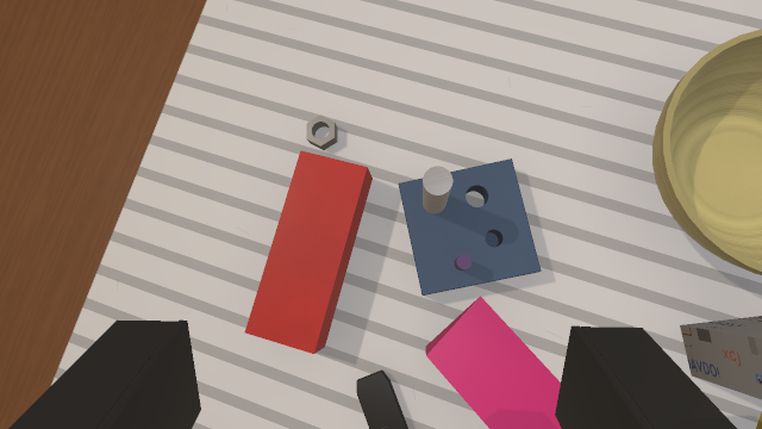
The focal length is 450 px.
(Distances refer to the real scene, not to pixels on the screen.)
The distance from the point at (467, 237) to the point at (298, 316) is 94 mm.
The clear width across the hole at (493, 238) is 9 mm.
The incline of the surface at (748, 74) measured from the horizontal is 58°.
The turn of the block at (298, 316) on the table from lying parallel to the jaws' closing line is 75°.
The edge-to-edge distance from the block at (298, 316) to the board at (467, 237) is 16 mm.
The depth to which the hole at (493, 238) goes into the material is 14 mm.
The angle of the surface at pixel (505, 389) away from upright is 52°.
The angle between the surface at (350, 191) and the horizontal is 0°.
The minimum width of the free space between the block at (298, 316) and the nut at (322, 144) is 9 mm.
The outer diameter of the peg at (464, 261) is 7 mm.
